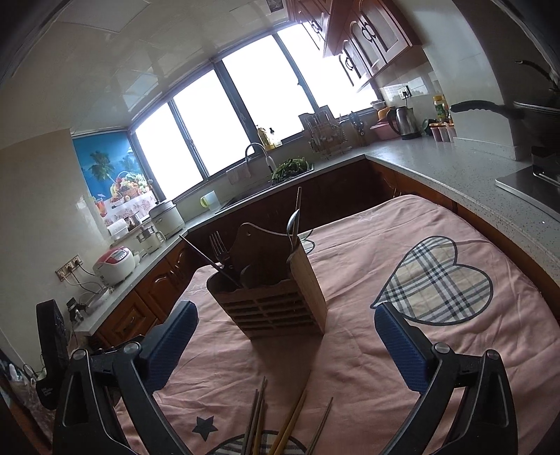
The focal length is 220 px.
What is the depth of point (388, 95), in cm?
141.3
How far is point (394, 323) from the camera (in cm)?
8.7
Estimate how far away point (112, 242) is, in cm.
137.3
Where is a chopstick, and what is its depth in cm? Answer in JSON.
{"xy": [321, 424], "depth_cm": 17.2}
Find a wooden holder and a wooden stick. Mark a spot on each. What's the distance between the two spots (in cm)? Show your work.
Wooden holder: pixel (290, 305), depth ≈ 28.6 cm
Wooden stick: pixel (300, 405), depth ≈ 20.5 cm
Difference in the image plane ≈ 11.1 cm
Depth difference = 28.6 - 20.5 = 8.1 cm
Total distance = sqrt(difference in the image plane^2 + depth difference^2) = sqrt(11.1^2 + 8.1^2) = 13.7 cm
